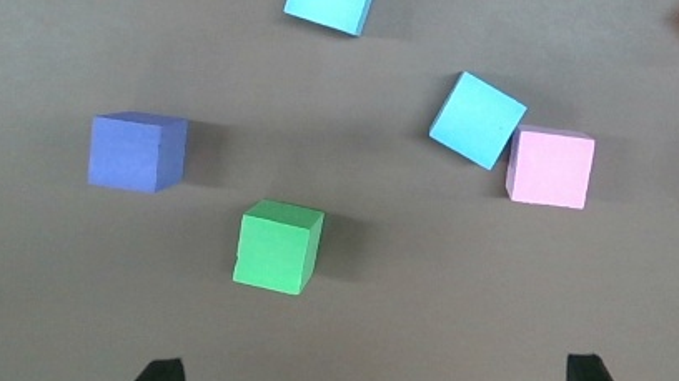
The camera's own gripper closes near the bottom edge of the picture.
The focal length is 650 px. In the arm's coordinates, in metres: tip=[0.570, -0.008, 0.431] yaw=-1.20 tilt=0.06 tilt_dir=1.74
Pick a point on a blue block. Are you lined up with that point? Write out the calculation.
Blue block: at (476, 122)
Spot straight below the gripper: (431, 150)
Gap right in the picture ≈ 0.039 m
Gap up in the picture ≈ 0.030 m
Picture right, in the arm's axes = (cos(yaw), sin(yaw)) = (cos(-1.20), sin(-1.20)) = (0.362, -0.932)
Picture up, in the arm's axes = (-sin(yaw), cos(yaw)) = (0.932, 0.362)
Move = gap right × picture right + gap up × picture up = 0.039 × (0.362, -0.932) + 0.030 × (0.932, 0.362) = (0.042, -0.025) m
Target = tip + move = (0.570, -0.008) + (0.042, -0.025) = (0.612, -0.033) m
Distance to move = √(0.042² + (-0.025)²) = 0.049 m
Lined up (within 0.02 m)? 0.049 ≥ 0.02, so no
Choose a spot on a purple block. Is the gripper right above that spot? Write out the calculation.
Purple block: at (137, 147)
Spot straight below the gripper: (431, 150)
Gap right in the picture ≈ -0.246 m
Gap up in the picture ≈ 0.011 m
Picture right, in the arm's axes = (cos(yaw), sin(yaw)) = (cos(-1.20), sin(-1.20)) = (0.362, -0.932)
Picture up, in the arm's axes = (-sin(yaw), cos(yaw)) = (0.932, 0.362)
Move = gap right × picture right + gap up × picture up = -0.246 × (0.362, -0.932) + 0.011 × (0.932, 0.362) = (-0.079, 0.233) m
Target = tip + move = (0.570, -0.008) + (-0.079, 0.233) = (0.491, 0.225) m
Distance to move = √((-0.079)² + 0.233²) = 0.246 m
Lined up (within 0.02 m)? 0.246 ≥ 0.02, so no
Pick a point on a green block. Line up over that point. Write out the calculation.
Green block: at (280, 232)
Spot straight below the gripper: (431, 150)
Gap right in the picture ≈ -0.124 m
Gap up in the picture ≈ -0.059 m
Picture right, in the arm's axes = (cos(yaw), sin(yaw)) = (cos(-1.20), sin(-1.20)) = (0.362, -0.932)
Picture up, in the arm's axes = (-sin(yaw), cos(yaw)) = (0.932, 0.362)
Move = gap right × picture right + gap up × picture up = -0.124 × (0.362, -0.932) + (-0.059) × (0.932, 0.362) = (-0.100, 0.094) m
Target = tip + move = (0.570, -0.008) + (-0.100, 0.094) = (0.470, 0.086) m
Distance to move = √((-0.100)² + 0.094²) = 0.137 m
Already lined up (within 0.02 m)? 0.137 ≥ 0.02, so no
